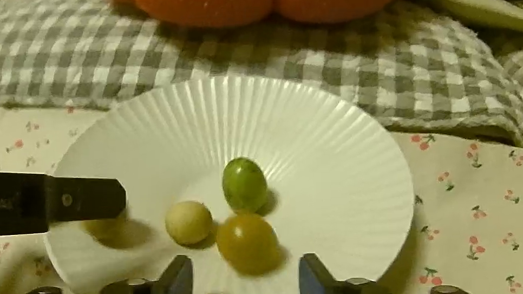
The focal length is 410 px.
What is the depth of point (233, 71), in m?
0.321
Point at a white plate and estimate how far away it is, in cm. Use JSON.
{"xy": [337, 172], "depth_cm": 24.6}
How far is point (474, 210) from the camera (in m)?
0.239
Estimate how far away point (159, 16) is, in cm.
31.5
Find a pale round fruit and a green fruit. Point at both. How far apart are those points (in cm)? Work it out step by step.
Pale round fruit: at (187, 221), depth ≈ 21.8 cm
Green fruit: at (244, 184), depth ≈ 23.1 cm
Difference across the image ≈ 3.7 cm
Depth difference = 23.1 - 21.8 = 1.3 cm
Distance = sqrt(difference across the image^2 + depth difference^2) = sqrt(3.7^2 + 1.3^2) = 3.9 cm
